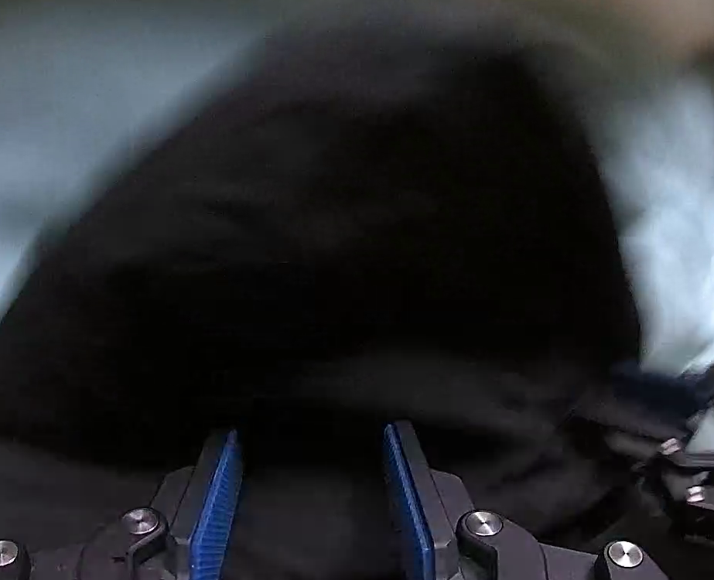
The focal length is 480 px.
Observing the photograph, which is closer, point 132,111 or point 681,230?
point 132,111

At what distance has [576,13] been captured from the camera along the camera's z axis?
33.8 cm

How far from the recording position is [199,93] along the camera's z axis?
166 mm

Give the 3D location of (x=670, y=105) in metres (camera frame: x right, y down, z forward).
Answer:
(0.287, -0.168, 0.342)

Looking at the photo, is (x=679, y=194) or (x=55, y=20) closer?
(x=55, y=20)

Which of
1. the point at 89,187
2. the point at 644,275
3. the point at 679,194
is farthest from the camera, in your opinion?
the point at 679,194

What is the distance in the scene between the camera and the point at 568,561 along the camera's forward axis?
7.0 cm

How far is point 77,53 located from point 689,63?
61.2 cm

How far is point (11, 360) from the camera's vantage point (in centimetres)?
10.4

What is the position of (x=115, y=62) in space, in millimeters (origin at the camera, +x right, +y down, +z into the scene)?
(-91, -89, 152)

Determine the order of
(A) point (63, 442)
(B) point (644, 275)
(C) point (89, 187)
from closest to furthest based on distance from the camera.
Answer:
(A) point (63, 442) → (C) point (89, 187) → (B) point (644, 275)

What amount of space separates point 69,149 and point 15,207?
2.8cm

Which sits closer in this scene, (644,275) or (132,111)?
(132,111)

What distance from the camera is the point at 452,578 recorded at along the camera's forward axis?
2.73 inches

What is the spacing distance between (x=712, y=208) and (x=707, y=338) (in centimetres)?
15.4

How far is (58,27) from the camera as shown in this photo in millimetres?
142

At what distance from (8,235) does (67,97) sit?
5.7 centimetres

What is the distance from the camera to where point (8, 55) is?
0.424 ft

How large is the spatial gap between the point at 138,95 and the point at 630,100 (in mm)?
365

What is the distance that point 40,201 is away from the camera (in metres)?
0.125

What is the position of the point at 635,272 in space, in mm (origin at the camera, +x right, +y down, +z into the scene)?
(178, -12, 268)

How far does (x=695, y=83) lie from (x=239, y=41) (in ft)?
1.568

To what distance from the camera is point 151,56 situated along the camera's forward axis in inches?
6.30
